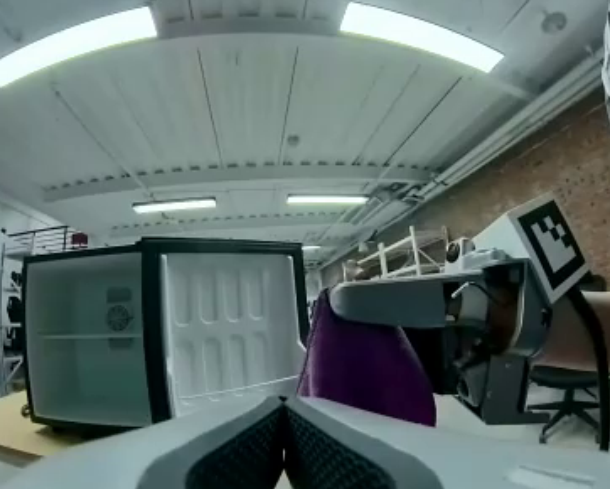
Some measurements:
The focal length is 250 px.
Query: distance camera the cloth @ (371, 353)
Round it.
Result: 15 centimetres
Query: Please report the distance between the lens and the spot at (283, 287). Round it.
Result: 65 centimetres
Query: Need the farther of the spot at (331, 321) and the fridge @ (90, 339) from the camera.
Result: the fridge @ (90, 339)
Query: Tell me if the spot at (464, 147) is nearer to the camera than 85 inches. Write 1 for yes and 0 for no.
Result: 0
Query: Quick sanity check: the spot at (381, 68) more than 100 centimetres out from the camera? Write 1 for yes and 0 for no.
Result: 1
